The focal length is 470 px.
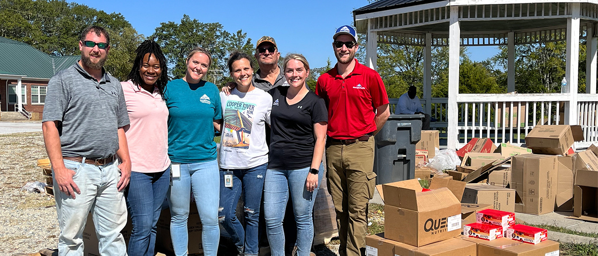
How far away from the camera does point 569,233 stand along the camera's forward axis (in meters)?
4.87

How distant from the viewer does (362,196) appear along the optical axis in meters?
3.67

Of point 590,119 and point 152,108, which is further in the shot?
point 590,119

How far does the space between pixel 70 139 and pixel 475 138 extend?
318 inches

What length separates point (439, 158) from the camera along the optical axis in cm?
830

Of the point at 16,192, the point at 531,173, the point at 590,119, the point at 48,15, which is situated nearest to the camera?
the point at 531,173

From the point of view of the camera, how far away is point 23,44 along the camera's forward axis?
33.4m

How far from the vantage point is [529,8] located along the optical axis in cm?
977

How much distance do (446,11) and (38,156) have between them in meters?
9.80

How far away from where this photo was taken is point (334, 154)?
3.74 m

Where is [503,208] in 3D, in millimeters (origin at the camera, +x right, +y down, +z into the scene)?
(2524, 992, 5746)

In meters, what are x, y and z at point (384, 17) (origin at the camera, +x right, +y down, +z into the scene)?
(1.95, -2.53, 10.67)

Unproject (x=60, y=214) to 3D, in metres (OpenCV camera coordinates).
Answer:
(-1.49, 0.54, 2.90)

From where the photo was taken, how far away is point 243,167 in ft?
11.6

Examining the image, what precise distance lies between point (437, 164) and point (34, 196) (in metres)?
6.56

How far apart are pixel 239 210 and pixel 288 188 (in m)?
0.90

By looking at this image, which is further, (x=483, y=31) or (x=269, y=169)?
(x=483, y=31)

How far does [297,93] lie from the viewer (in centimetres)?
361

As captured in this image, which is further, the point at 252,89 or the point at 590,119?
the point at 590,119

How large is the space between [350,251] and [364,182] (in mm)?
569

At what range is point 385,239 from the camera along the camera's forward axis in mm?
3445

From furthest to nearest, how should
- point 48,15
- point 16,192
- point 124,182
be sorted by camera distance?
point 48,15 → point 16,192 → point 124,182

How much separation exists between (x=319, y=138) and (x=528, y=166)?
3673mm
